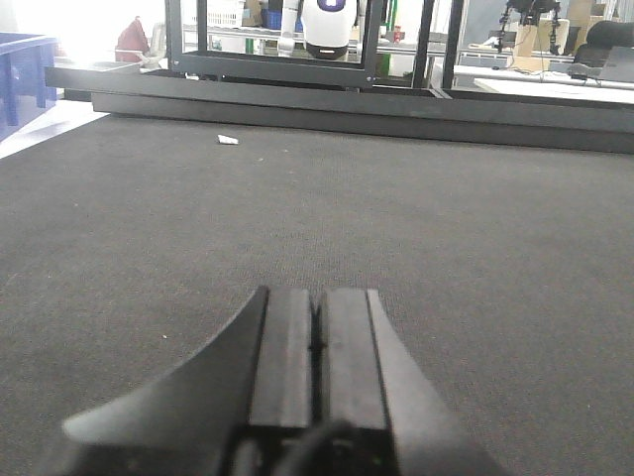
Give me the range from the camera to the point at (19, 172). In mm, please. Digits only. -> 634
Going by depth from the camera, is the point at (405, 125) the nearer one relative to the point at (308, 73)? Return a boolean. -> True
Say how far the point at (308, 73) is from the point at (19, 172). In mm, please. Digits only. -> 1057
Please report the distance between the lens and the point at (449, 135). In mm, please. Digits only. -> 957
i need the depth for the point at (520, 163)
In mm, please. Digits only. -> 839
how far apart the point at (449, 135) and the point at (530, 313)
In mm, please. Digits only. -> 609
